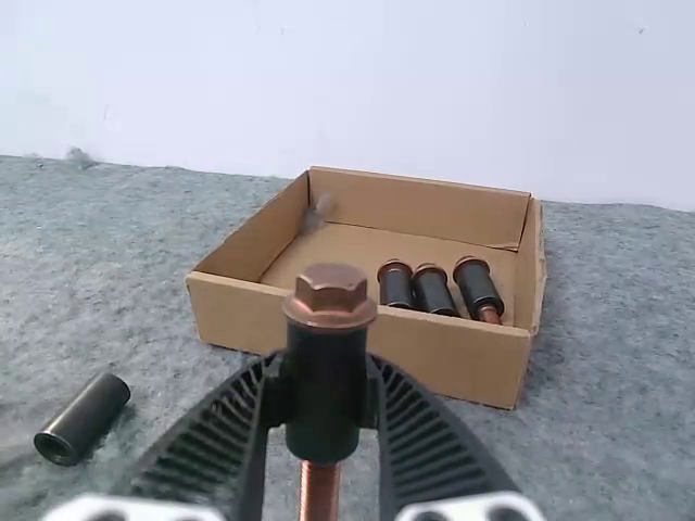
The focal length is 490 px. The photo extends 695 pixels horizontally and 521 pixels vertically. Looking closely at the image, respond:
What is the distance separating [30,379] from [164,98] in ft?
0.978

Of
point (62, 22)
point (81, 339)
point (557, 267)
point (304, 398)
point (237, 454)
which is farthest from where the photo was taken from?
point (62, 22)

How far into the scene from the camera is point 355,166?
43.1 centimetres

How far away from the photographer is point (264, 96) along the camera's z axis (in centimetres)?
42.1

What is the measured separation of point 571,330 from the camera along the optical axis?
9.96 inches

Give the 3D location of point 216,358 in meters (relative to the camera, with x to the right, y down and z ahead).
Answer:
(-0.069, 0.047, 0.238)

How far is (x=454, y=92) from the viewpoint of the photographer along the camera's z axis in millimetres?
379

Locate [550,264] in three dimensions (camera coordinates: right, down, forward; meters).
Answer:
(0.122, 0.002, 0.311)

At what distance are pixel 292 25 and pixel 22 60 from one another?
27.7 cm

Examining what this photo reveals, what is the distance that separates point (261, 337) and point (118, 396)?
0.065 metres

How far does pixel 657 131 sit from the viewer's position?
1.163ft

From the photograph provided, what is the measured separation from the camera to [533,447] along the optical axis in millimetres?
192

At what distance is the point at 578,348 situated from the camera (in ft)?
0.792

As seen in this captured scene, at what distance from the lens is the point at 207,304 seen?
23.5cm

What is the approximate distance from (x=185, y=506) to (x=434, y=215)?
0.280 metres

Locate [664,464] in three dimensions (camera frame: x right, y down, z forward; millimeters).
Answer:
(115, 76, 184)

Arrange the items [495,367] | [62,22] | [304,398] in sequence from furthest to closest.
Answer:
[62,22] > [495,367] > [304,398]

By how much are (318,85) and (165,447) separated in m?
0.365

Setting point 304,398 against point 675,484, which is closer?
point 304,398

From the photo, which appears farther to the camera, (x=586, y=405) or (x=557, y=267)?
(x=557, y=267)

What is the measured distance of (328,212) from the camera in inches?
13.89

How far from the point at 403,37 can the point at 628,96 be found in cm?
16.7

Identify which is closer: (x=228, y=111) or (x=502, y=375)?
(x=502, y=375)
